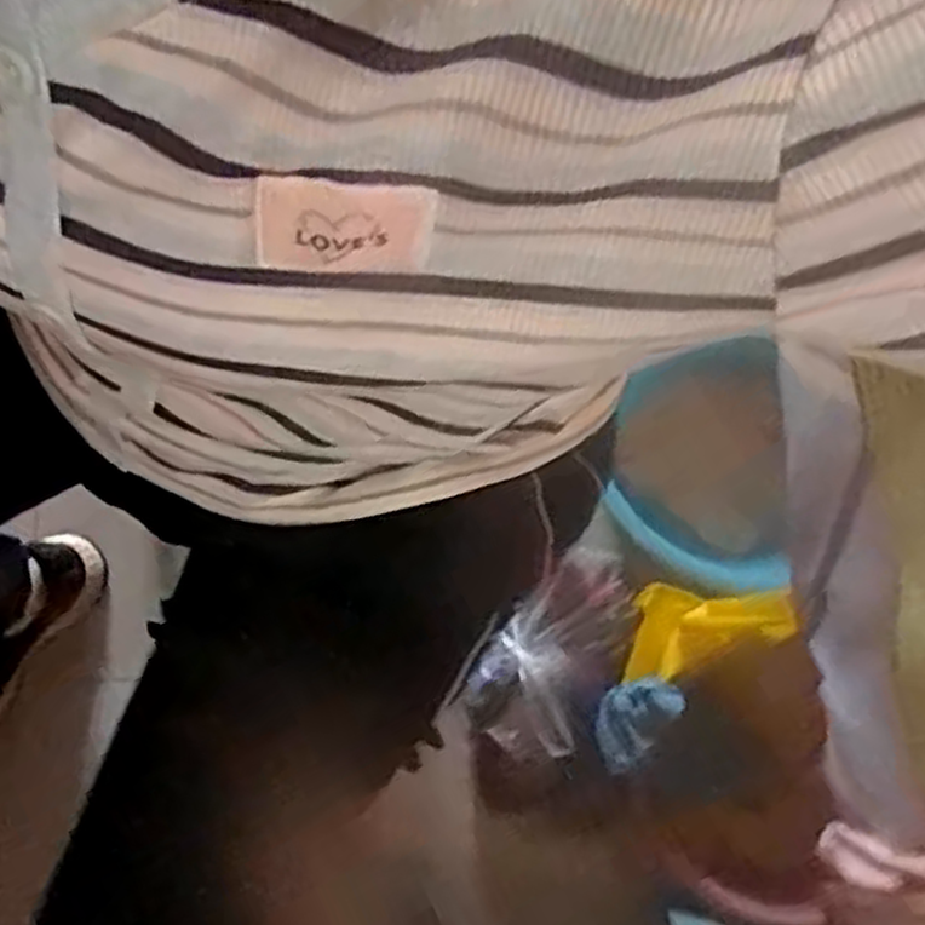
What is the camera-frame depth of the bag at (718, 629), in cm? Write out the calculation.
Opposite edges: (635, 631), (798, 631)
Real size parallel to the image plane ~ 14.0 cm
Apparent size = 798 - 635 = 163 px
Focal length ~ 950 px
Distance = focal length * real size / apparent size = 950 * 14.0 / 163 = 81.6 cm
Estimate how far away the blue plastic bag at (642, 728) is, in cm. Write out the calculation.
Opposite edges: (676, 685), (608, 770)
Real size parallel to the image plane ~ 9.2 cm
Apparent size = sqrt((676 - 608)**2 + (770 - 685)**2) = 109 px
Distance = focal length * real size / apparent size = 950 * 9.2 / 109 = 80.2 cm
